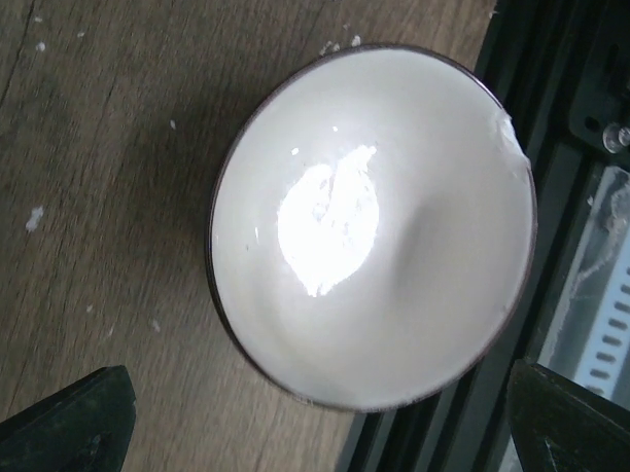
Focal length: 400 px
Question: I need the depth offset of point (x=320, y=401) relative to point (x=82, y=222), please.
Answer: about -3.1 cm

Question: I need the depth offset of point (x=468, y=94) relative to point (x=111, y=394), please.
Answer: about 4.0 cm

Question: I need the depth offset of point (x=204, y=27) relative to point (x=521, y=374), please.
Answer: about 7.1 cm

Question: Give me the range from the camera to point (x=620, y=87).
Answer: about 21.2 cm

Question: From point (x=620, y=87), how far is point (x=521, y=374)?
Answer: about 20.2 cm

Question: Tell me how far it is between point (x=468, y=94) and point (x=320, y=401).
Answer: about 10.5 cm

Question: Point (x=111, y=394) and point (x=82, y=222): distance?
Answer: about 9.0 cm

